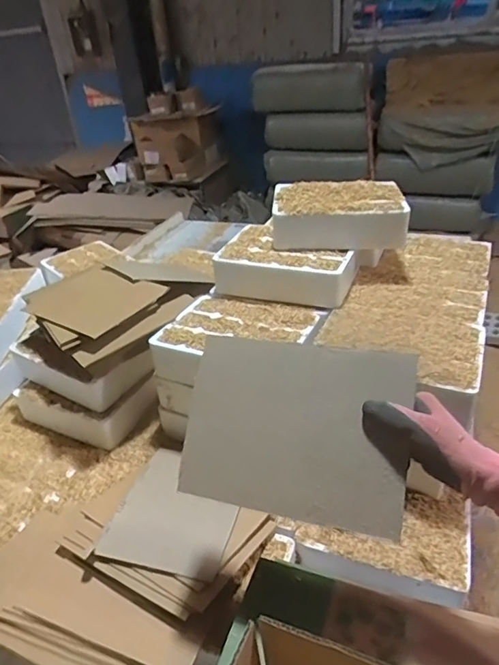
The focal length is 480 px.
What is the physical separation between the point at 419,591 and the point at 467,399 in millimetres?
272

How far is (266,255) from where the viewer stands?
2.863 ft

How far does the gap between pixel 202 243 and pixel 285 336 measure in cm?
124.6

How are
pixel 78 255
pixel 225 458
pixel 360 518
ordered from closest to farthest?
pixel 360 518 → pixel 225 458 → pixel 78 255

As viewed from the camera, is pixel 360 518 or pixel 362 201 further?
pixel 362 201

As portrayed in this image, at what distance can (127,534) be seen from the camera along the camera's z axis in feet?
2.207

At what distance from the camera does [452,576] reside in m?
0.647

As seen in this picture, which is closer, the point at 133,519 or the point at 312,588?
the point at 312,588

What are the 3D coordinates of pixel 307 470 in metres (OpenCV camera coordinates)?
(0.058, 0.137, 0.480)

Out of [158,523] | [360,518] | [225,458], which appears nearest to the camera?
[360,518]

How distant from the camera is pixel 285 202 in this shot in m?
0.875

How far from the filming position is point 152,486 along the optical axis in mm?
741

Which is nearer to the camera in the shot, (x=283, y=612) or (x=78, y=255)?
(x=283, y=612)

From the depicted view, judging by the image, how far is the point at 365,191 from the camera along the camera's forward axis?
901 millimetres

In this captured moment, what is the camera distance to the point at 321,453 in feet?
1.571

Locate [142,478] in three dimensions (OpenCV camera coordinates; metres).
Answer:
(-0.170, 0.231, 0.762)

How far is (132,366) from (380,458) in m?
0.539

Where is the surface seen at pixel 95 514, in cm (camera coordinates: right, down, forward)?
(-23.0, 27.2, 72.1)

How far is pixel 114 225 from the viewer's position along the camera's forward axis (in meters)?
2.660

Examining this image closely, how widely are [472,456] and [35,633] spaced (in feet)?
1.845

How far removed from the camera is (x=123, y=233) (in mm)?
2682

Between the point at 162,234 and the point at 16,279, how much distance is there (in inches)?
33.25
